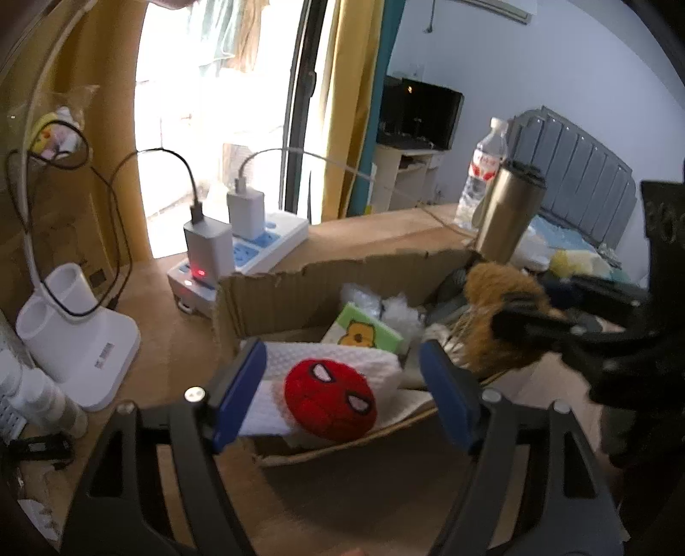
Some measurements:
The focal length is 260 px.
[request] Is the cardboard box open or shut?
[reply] The cardboard box is open at the top, with its contents showing.
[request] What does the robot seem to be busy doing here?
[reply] It seems to be moving soft toys and other small items into or out of a box.
[request] i need the depth for the torn cardboard box at x=300, y=278
(Unit: m) Format: JSON
[reply] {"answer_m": 0.196}
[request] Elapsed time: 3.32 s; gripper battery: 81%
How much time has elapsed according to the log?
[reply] 3.32 s
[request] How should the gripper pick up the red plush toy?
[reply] Close the jaws gently around its sides, since it is soft and will squash easily.
[request] Compute the depth of the point at x=425, y=277 in camera coordinates. (Unit: m) Format: JSON
[reply] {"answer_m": 0.254}
